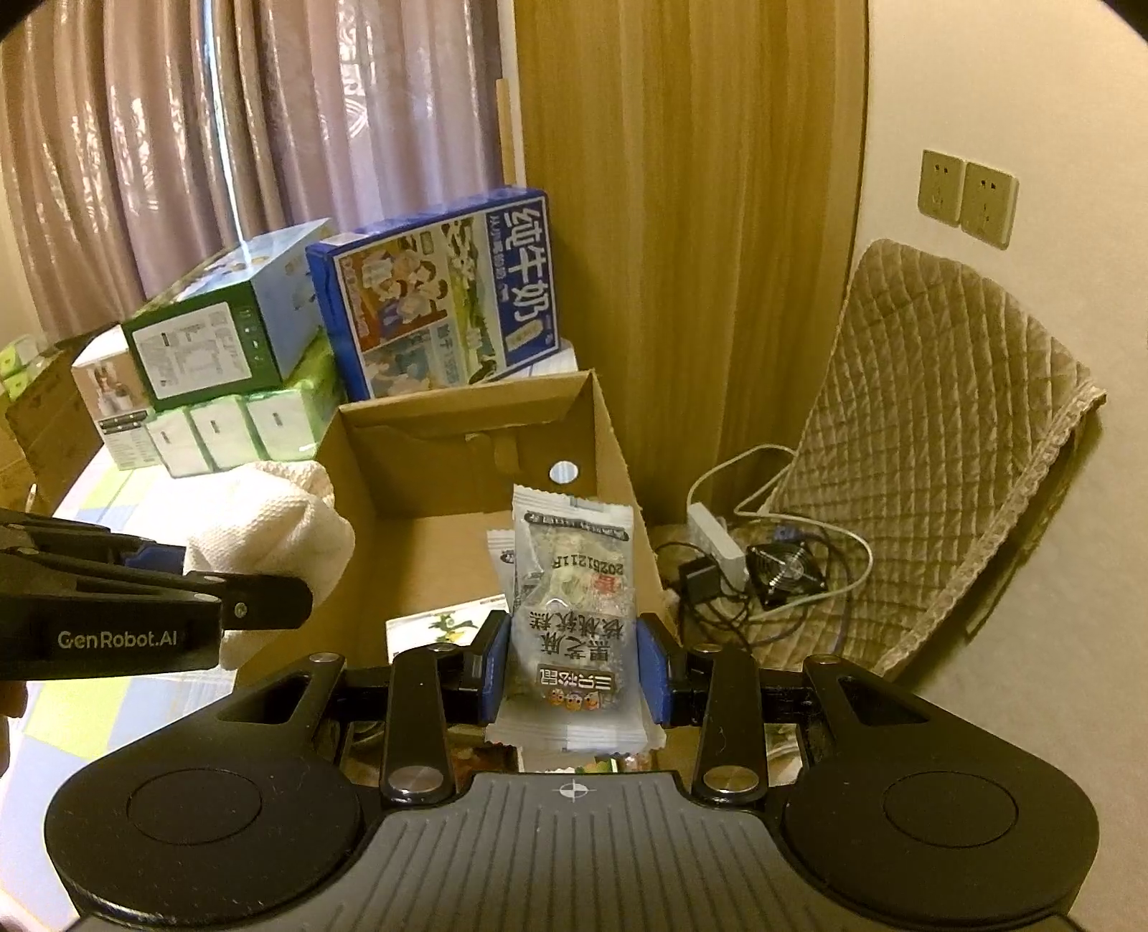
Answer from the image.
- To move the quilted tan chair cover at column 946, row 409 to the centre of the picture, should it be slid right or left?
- Left.
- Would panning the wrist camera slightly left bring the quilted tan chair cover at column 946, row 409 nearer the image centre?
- No.
